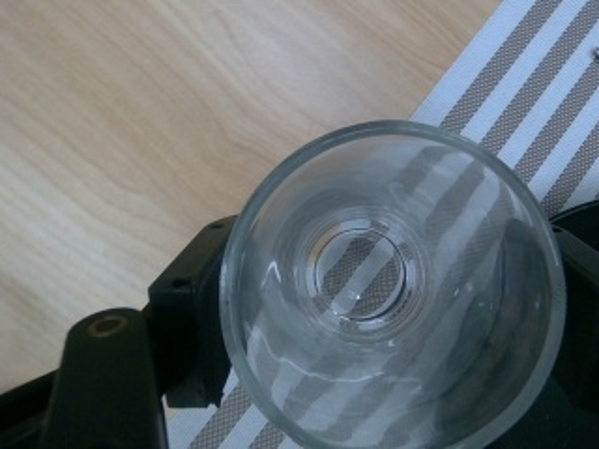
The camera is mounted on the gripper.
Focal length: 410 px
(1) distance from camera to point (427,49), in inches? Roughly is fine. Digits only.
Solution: 8
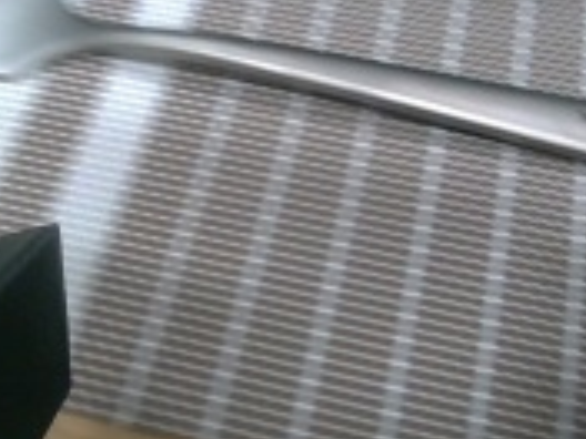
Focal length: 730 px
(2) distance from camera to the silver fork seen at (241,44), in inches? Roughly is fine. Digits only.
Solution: 5
